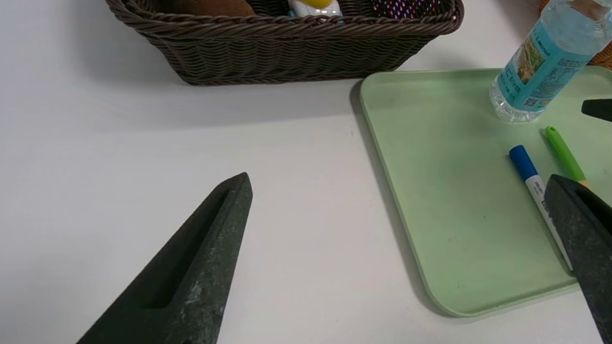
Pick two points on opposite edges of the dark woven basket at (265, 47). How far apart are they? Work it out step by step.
Real span ≈ 25.9 cm
Edges: (137, 31), (453, 31)
Apparent span = 453 - 137 = 316 px
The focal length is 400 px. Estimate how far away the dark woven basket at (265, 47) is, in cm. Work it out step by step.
Depth = focal length * real span / apparent span = 400 * 25.9 / 316 = 32.8 cm
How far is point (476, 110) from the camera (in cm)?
45.2
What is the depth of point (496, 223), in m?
0.383
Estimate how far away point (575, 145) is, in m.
0.463
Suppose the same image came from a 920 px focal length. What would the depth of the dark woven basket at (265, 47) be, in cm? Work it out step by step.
Depth = focal length * real span / apparent span = 920 * 25.9 / 316 = 75.4 cm
